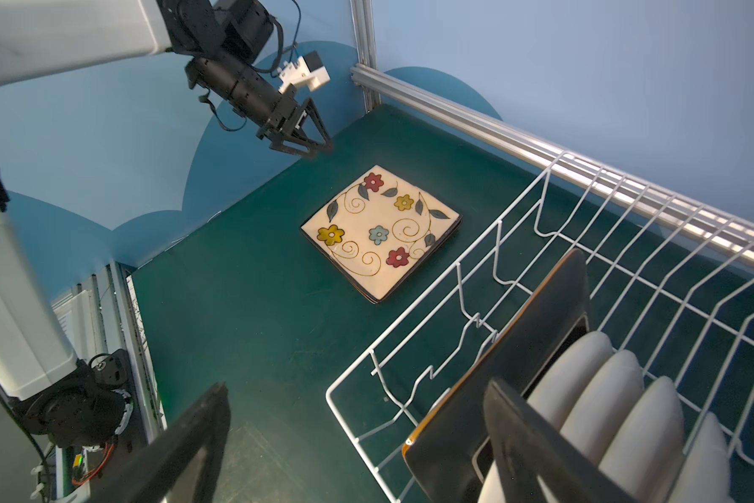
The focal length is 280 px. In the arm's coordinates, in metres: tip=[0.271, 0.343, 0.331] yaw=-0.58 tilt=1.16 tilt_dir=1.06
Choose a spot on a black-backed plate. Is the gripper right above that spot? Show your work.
Black-backed plate: pixel (513, 373)
Where the gripper would land: (393, 454)
Offset right in the image ≈ 0.095 m
Offset up in the image ≈ 0.031 m
Image right, in the arm's axes = (cos(yaw), sin(yaw)) = (cos(-0.58), sin(-0.58)) = (0.836, -0.548)
Image up, in the arm's axes = (-sin(yaw), cos(yaw)) = (0.548, 0.836)
Move = offset right · image right + offset up · image up = 0.095 · (0.836, -0.548) + 0.031 · (0.548, 0.836) = (0.096, -0.026) m
New position = tip + move = (0.271, 0.343) + (0.096, -0.026) = (0.367, 0.317) m
Distance to move = √(0.096² + (-0.026)²) = 0.099 m
Lined up (within 0.02 m)? 0.099 ≥ 0.02, so no
